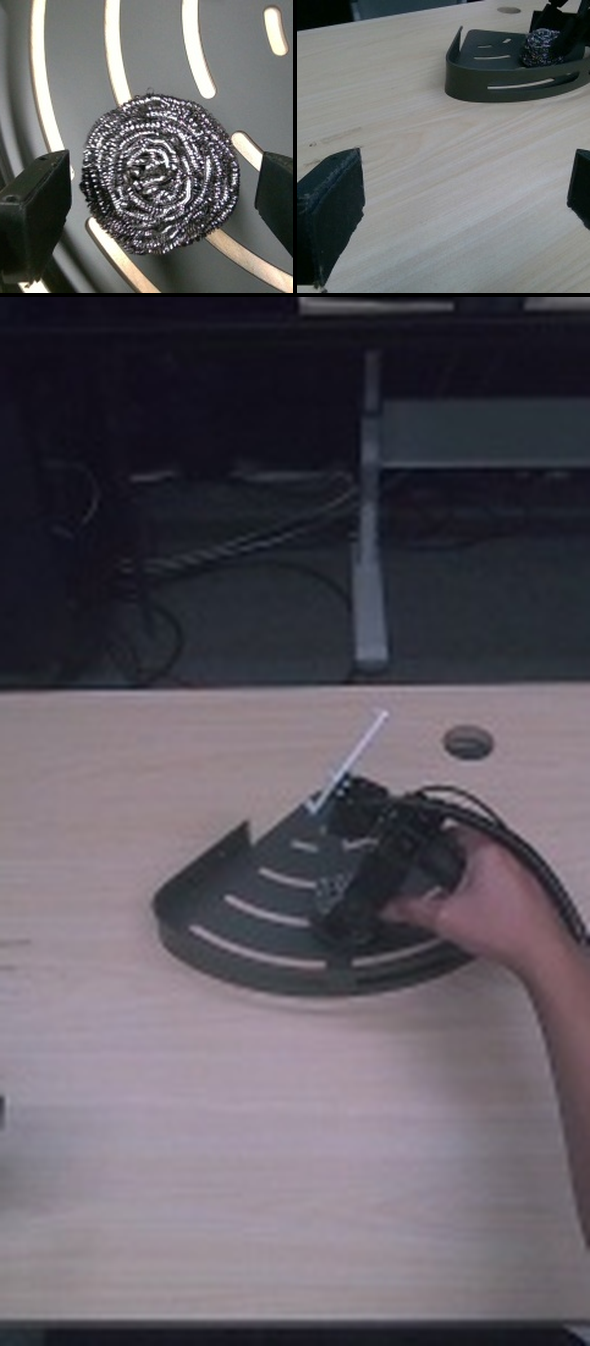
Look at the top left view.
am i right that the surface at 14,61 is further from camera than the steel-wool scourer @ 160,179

Yes.

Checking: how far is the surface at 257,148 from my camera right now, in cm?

Looks like 13 cm.

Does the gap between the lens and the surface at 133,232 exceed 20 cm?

No.

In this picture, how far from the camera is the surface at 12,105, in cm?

The camera is 13 cm from the surface at 12,105.

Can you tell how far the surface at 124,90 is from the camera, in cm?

Maybe 13 cm.

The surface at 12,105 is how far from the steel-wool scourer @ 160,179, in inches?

~4 in

